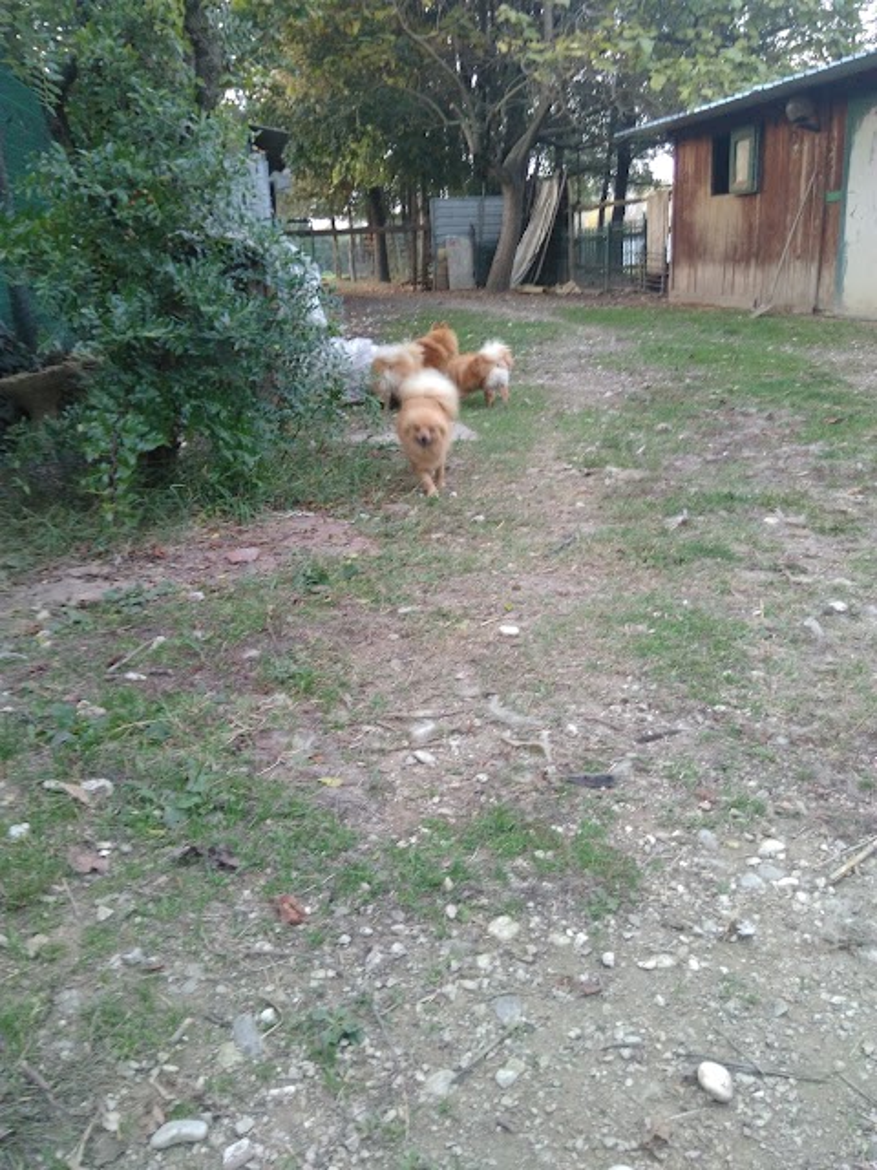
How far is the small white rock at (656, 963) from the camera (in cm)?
235.9
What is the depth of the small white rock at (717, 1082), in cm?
203.1
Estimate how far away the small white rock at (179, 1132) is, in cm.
196.3
